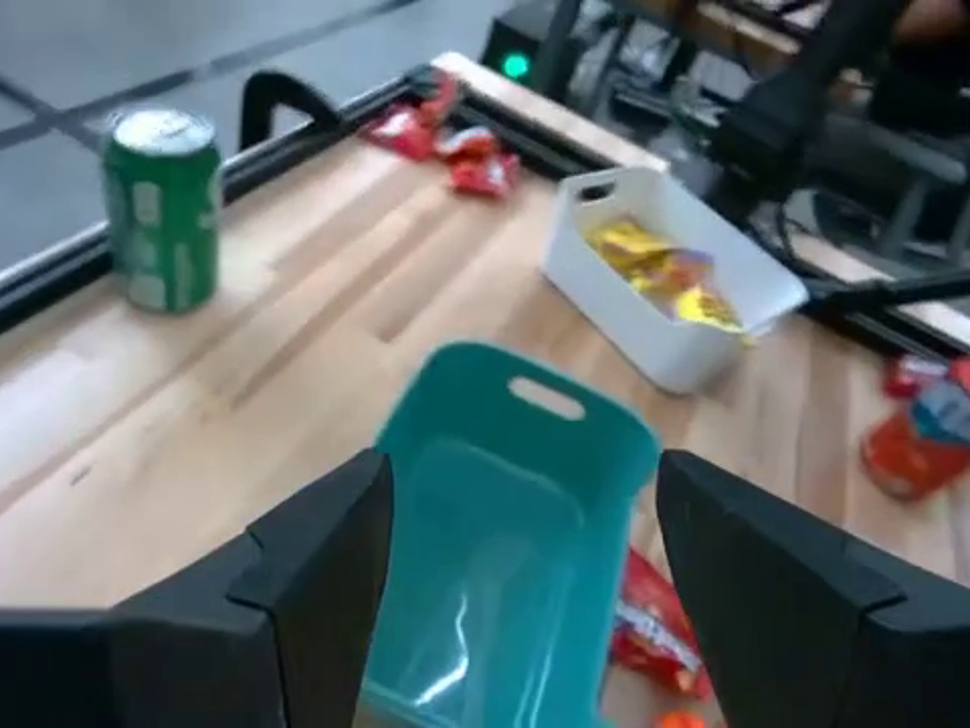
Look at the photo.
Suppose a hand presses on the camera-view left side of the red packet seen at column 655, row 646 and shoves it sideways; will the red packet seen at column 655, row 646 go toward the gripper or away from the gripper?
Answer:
away from the gripper
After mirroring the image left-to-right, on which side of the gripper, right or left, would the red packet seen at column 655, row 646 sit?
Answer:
left
